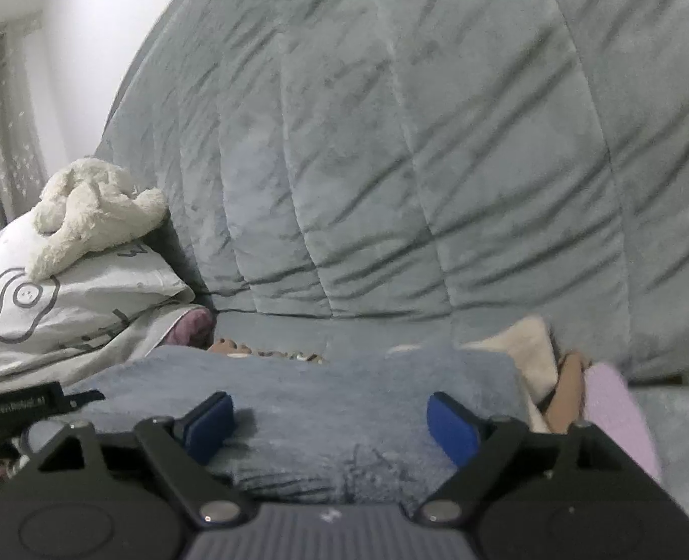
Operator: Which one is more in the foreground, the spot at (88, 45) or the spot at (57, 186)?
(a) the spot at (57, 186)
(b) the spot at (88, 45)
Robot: a
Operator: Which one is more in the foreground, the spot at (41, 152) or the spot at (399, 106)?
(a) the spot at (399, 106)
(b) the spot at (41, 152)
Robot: a
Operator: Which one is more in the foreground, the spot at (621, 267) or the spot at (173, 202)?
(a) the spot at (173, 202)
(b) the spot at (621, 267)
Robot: b
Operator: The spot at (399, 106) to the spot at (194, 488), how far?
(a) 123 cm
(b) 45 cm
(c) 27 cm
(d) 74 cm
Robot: c
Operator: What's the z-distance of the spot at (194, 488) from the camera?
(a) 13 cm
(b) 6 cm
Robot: b
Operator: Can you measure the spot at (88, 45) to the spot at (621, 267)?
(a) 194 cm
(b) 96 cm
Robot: a
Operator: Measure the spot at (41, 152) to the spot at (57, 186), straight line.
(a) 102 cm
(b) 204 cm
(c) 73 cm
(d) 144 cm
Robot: b
